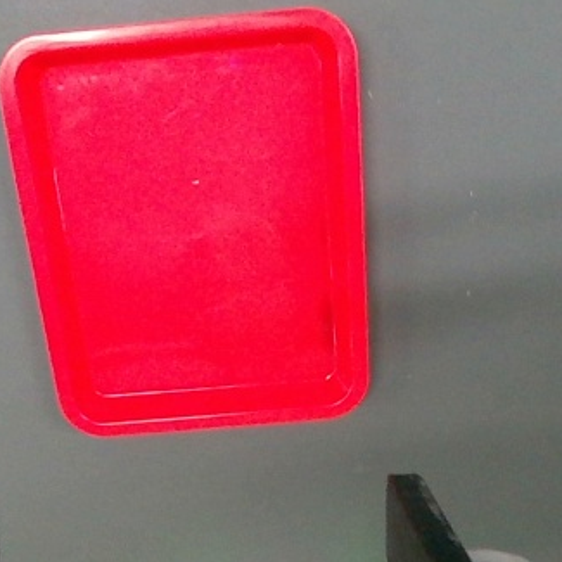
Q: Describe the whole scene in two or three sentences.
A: An empty, bright red rectangular tray with rounded corners lies on a plain grey surface. A dark, angular piece, likely part of the gripper, pokes in at the bottom edge toward the right. Faint shadows fall across the surface to the right of the tray.
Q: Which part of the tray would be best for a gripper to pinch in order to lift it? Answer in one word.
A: Rim
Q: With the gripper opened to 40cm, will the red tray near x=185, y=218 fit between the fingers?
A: yes
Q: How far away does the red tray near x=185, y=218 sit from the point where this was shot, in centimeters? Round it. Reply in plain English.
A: In this image, the depth of the red tray near x=185, y=218 is roughly 55cm.
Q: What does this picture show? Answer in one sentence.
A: The picture shows an empty red tray resting on a grey surface, with a dark gripper part at the bottom edge.
